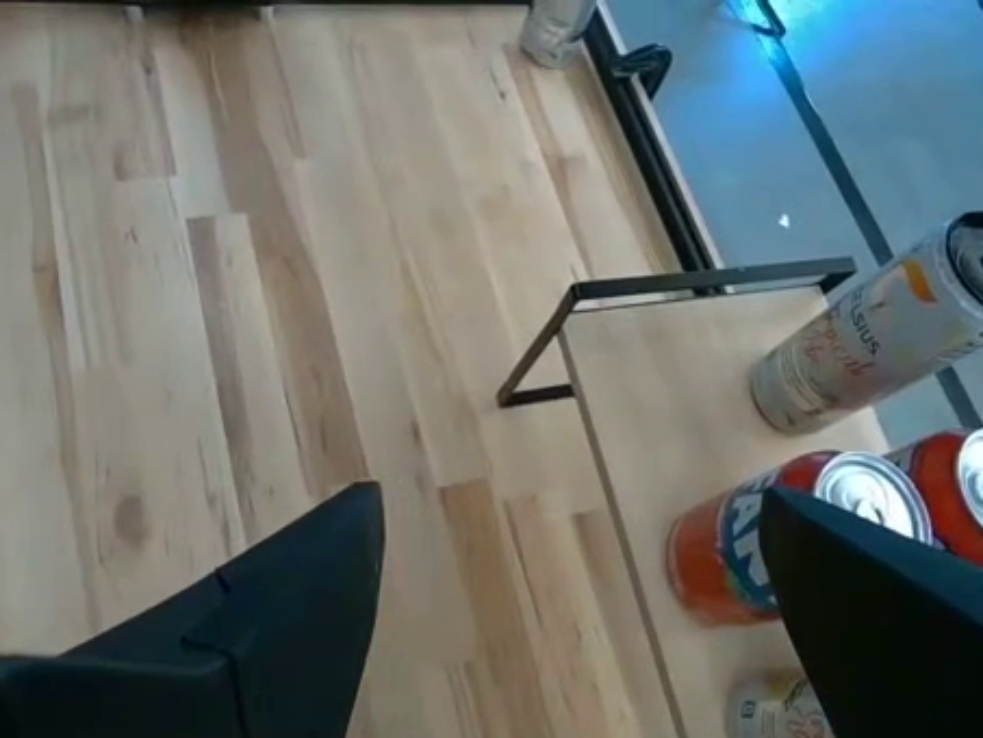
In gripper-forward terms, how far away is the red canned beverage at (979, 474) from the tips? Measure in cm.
17.2cm forward.
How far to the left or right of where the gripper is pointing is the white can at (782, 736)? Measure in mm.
Close to 104mm to the right.
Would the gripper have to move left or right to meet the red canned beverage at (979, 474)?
Confirmed: right.
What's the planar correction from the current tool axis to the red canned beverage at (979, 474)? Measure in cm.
The gripper should go 18.5cm to the right and 8.2cm down.
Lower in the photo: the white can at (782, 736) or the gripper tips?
In the photo, the white can at (782, 736) appears lower than the gripper tips.
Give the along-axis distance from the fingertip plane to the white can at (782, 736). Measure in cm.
Close to 14.0cm.
